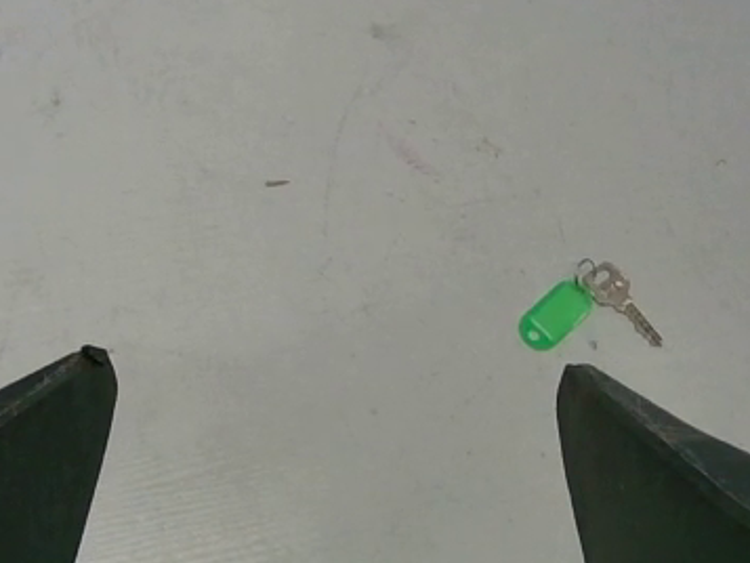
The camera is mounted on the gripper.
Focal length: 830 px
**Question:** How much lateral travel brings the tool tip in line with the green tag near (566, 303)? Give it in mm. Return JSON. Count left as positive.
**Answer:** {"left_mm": -111}

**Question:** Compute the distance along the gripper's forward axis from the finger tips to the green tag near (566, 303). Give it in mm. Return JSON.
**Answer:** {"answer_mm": 187}

